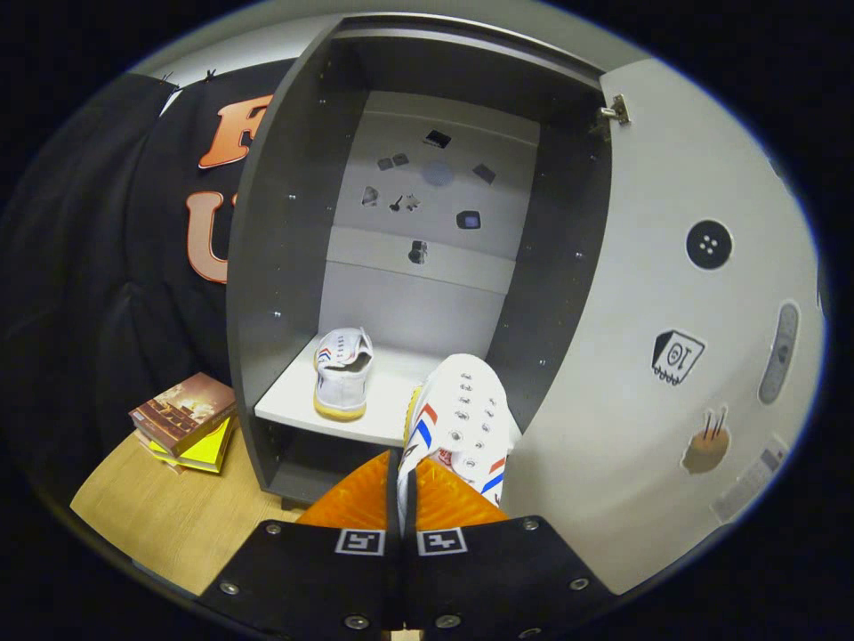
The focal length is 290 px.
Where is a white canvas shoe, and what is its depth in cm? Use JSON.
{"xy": [342, 359], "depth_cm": 38.9}
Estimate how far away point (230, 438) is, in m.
0.54
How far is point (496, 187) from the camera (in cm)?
47.0
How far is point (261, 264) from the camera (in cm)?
27.4
